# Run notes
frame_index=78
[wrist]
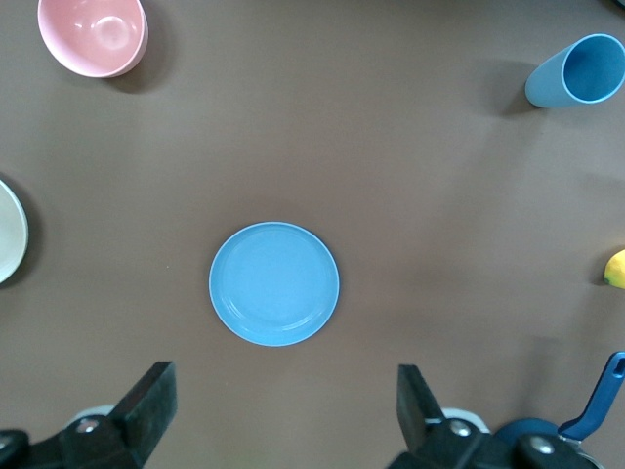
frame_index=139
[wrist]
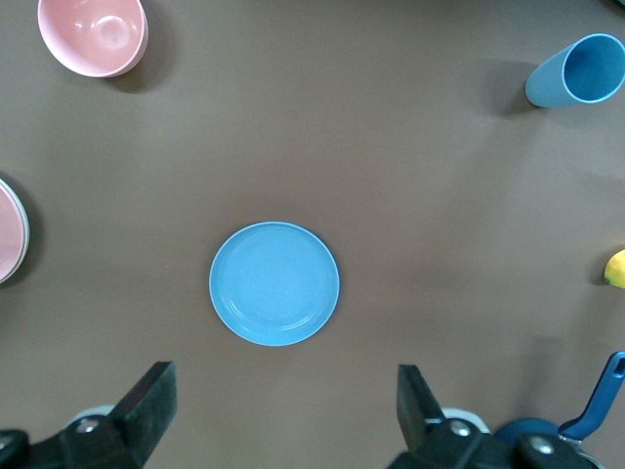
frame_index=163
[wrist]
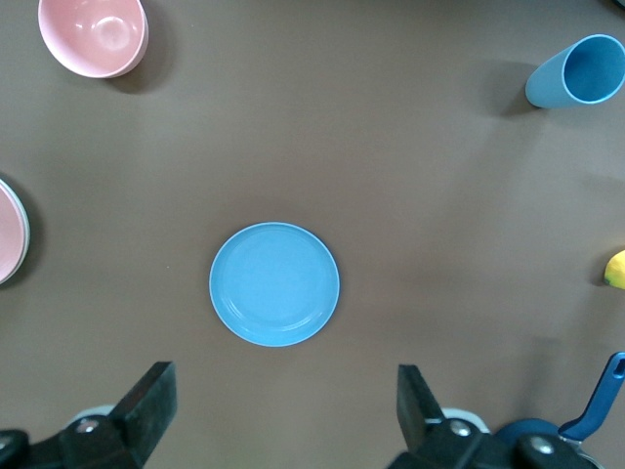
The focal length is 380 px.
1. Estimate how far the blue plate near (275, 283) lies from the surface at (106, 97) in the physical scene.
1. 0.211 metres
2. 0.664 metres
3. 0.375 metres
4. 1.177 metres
3. 0.375 metres
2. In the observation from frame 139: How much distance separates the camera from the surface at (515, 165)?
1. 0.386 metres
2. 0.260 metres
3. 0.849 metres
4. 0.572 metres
4. 0.572 metres
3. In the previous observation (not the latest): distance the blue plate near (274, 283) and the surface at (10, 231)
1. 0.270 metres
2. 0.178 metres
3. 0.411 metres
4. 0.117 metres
3. 0.411 metres
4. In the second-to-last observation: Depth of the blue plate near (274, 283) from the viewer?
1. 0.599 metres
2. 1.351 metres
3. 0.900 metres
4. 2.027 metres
1. 0.599 metres
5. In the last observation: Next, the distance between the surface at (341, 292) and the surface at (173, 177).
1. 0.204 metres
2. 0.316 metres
2. 0.316 metres
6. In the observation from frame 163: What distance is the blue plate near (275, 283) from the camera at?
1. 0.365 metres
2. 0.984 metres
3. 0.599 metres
3. 0.599 metres
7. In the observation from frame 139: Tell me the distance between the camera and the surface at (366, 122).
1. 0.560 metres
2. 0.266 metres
1. 0.560 metres
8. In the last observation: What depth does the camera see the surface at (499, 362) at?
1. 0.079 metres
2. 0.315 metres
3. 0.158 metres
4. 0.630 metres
4. 0.630 metres
